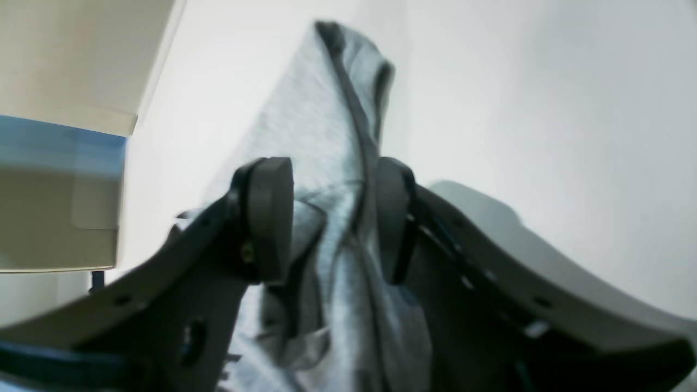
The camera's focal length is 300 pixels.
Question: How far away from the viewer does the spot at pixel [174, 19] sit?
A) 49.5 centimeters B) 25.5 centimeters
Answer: A

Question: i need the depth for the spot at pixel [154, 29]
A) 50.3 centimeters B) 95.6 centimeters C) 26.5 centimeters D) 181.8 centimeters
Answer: A

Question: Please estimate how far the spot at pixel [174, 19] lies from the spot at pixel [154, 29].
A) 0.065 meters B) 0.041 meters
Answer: B

